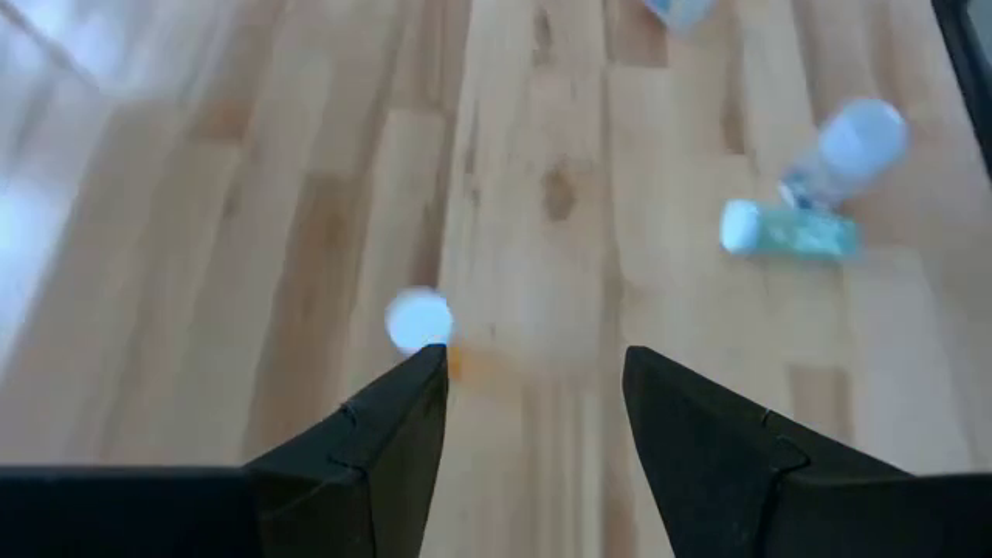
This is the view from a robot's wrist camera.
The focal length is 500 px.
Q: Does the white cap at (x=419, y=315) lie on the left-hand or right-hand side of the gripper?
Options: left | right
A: left
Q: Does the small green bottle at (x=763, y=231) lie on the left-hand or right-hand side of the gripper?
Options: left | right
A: right
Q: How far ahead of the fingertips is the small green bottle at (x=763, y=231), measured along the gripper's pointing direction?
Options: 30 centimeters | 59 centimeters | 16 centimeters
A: 16 centimeters
